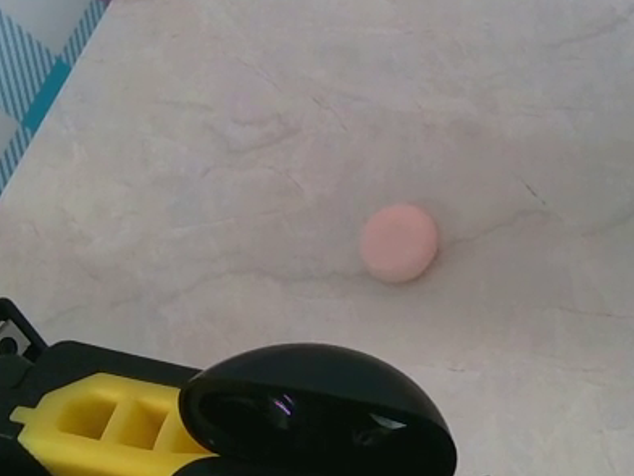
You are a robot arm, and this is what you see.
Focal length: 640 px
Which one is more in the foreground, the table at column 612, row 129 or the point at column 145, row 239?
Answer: Should be the table at column 612, row 129.
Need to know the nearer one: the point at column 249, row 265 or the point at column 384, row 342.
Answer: The closer one is the point at column 384, row 342.
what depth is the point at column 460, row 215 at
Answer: About 0.390 metres.
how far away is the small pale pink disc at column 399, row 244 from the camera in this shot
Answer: It's 0.380 metres away.
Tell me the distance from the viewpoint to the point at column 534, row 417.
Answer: It's about 0.318 metres away.
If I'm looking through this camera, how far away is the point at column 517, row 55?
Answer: I'd estimate 0.421 metres.
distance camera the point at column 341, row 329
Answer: Roughly 0.395 metres.
